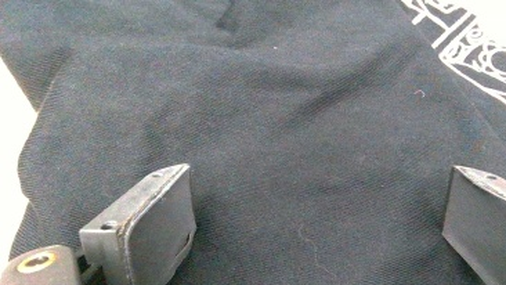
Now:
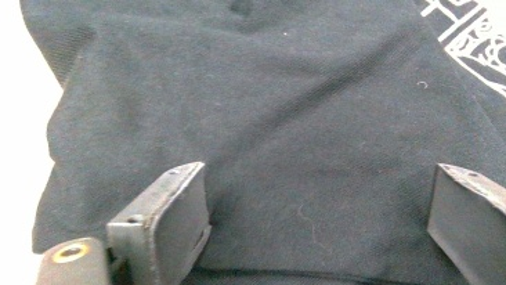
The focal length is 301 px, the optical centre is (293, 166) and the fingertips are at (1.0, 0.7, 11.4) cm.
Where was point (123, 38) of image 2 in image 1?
[102, 58]
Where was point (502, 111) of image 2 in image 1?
[502, 117]
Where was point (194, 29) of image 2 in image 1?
[179, 46]
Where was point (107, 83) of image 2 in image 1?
[84, 105]
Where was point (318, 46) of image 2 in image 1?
[311, 58]
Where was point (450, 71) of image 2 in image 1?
[446, 78]
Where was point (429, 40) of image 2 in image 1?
[424, 47]
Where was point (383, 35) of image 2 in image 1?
[376, 44]
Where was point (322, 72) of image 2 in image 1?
[316, 85]
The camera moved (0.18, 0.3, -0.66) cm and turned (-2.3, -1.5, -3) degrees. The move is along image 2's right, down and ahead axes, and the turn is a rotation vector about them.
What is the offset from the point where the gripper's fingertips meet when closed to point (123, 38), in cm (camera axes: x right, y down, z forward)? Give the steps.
Same point in image 1: (102, 58)
Lens distortion: small
Without the rotation = (102, 58) rotated by (2.3, 1.5, 3) degrees = (116, 36)
Disparity in x = 116 - 123 = -7 px, too small to triangulate
Depth by eye: about 12.4 cm
Right of the camera = (x - centre x) * depth / focal length = (123 - 293) * 12.4 / 301 = -7.0 cm
Down from the camera = (y - centre y) * depth / focal length = (38 - 166) * 12.4 / 301 = -5.3 cm
Offset = (right, down, depth) - fingertips = (-7.0, -5.3, 12.4) - (1.0, 0.7, 11.4) = (-8.0, -6.0, 1.0) cm
Would closing now pinch that exact spot? no
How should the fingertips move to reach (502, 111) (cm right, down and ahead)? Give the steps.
Same point in image 1: (502, 117)
Lens distortion: small
Without the rotation = (502, 117) rotated by (2.3, 1.5, 3) degrees = (518, 115)
Disparity in x = 518 - 502 = 16 px
Pixels from centre = 518 - 293 = 225 px
Depth = (focal length * move right - pixels from centre * move ahead) / disparity = (301 * 0.18 - 225 * (-0.66)) / 16 = (54.18 - (-148.5)) / 16 = 202.68 / 16 = 12.7 cm
Right of the camera: about 9.0 cm
Down from the camera: about -2.3 cm
Offset = (right, down, depth) - fingertips = (9.0, -2.3, 12.7) - (1.0, 0.7, 11.4) = (8.0, -3.0, 1.3) cm
Would closing now pinch that exact spot? no
